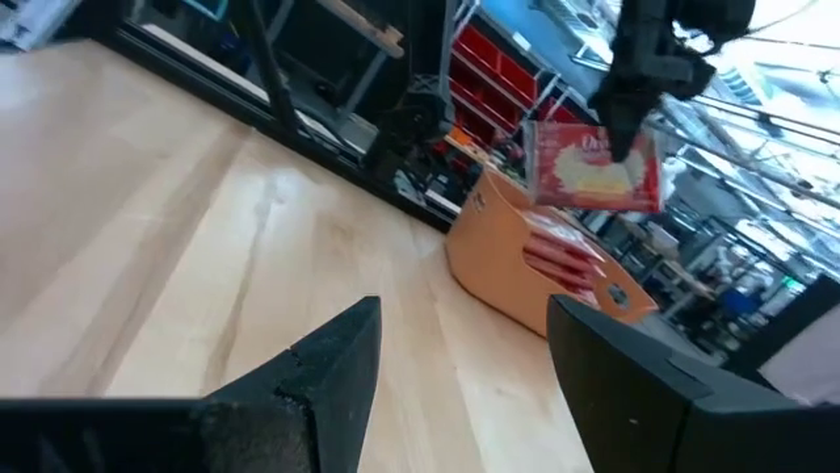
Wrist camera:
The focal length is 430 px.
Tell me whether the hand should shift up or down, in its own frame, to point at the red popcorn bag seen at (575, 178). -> down
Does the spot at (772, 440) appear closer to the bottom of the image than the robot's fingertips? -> yes
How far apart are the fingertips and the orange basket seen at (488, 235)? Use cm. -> approx 39.0 centimetres
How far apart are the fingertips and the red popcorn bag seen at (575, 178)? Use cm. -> approx 43.2 centimetres
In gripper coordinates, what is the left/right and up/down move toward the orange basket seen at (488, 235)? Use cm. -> right: 6.6 centimetres and down: 11.5 centimetres
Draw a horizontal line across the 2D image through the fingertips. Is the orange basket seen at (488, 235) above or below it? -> above
